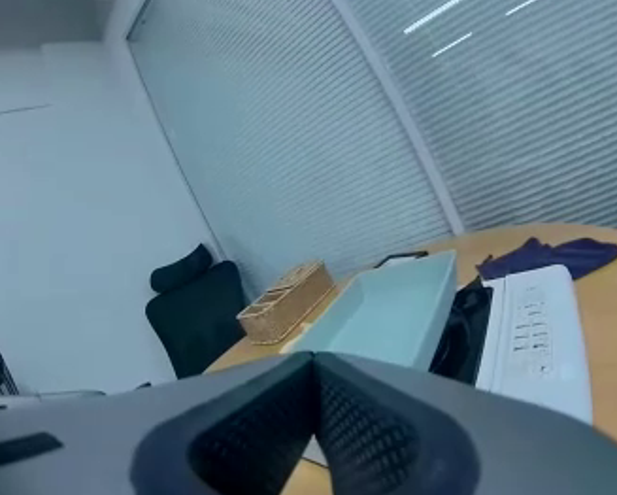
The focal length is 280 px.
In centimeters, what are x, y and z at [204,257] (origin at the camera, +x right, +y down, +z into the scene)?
(-52.7, 6.1, 141.3)

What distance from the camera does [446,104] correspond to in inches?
25.76

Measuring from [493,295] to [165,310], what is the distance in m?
1.377

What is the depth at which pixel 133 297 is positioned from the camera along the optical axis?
1297 millimetres

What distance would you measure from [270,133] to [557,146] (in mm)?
933

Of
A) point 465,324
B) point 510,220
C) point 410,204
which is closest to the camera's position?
point 465,324

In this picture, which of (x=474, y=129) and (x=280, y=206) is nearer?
(x=474, y=129)

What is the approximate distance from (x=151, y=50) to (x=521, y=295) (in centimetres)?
180.8

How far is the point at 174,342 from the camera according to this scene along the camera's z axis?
1.268 meters

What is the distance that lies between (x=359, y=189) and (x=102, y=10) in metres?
2.138

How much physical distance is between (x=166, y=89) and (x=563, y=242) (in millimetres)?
1674

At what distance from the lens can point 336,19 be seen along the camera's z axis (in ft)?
2.275

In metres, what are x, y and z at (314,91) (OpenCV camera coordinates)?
(0.016, -0.512, 0.842)

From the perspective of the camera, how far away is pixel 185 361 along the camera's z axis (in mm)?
1249

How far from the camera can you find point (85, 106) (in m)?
1.278

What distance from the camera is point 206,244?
1.502 meters

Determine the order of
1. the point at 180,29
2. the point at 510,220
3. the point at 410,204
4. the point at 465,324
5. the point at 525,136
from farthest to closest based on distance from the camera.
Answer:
1. the point at 180,29
2. the point at 410,204
3. the point at 510,220
4. the point at 525,136
5. the point at 465,324

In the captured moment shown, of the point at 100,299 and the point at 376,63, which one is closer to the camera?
the point at 376,63

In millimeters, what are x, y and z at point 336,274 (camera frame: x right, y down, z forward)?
(109, 107, 1099)

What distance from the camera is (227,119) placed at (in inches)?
43.28

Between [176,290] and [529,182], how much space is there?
147.5 cm

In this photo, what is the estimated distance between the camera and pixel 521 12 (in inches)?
17.21
